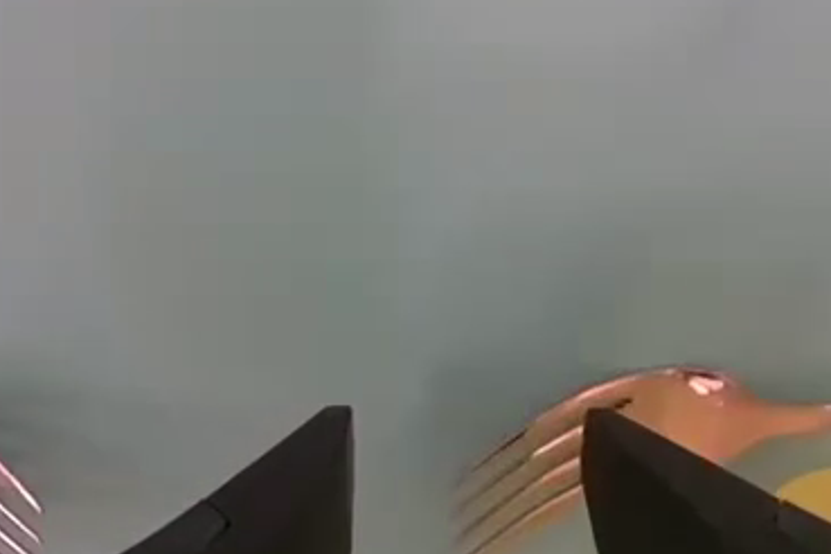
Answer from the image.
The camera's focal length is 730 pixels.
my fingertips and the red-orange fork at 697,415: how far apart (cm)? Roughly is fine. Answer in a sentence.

The red-orange fork at 697,415 is 4 cm away.

